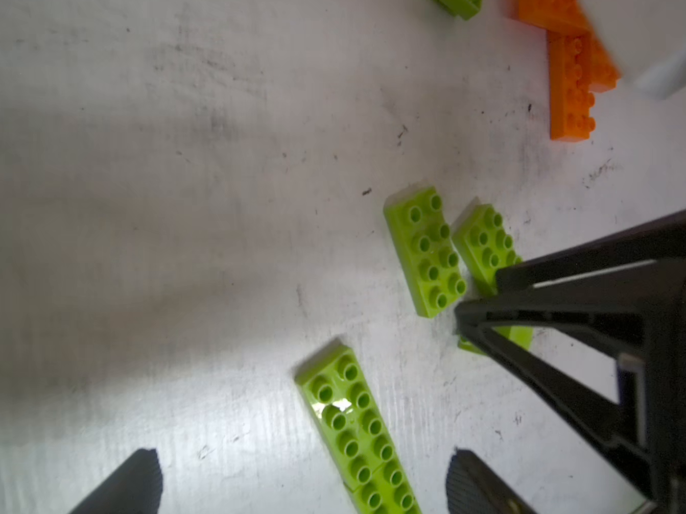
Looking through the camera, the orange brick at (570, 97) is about 235 mm away.
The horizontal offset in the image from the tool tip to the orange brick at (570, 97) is 183 mm to the right.
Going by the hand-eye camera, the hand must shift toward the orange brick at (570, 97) up.
